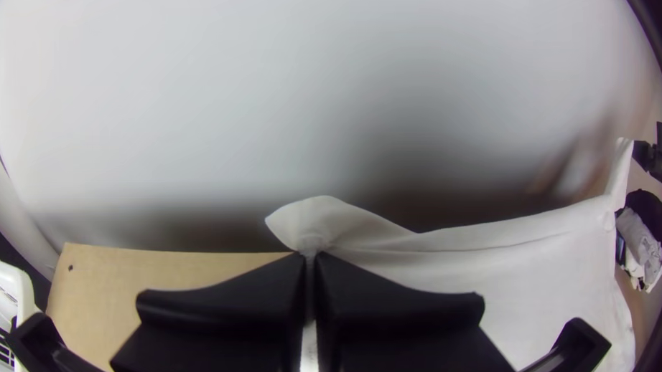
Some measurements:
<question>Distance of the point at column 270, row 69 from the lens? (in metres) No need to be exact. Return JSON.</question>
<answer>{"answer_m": 0.20}</answer>
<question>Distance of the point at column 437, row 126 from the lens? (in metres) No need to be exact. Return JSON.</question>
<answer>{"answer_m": 0.27}</answer>
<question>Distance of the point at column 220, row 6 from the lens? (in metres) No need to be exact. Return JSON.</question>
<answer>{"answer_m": 0.15}</answer>
